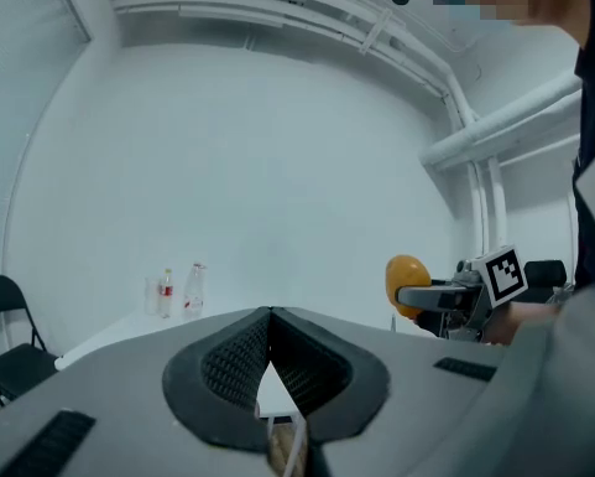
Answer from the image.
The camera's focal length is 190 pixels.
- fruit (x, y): column 406, row 276
